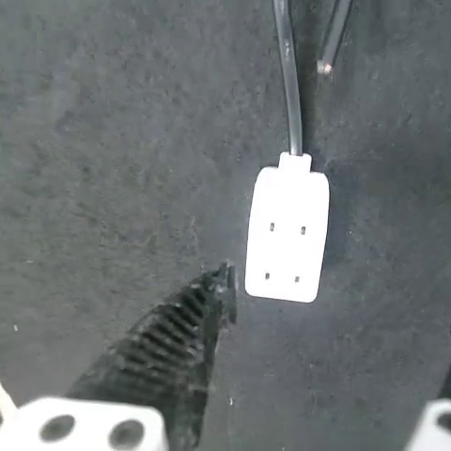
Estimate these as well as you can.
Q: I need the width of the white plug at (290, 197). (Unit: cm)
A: ~3.0 centimetres
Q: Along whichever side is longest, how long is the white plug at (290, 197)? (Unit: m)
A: ~0.060 metres
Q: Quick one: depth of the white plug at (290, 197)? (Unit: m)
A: ~0.159 metres
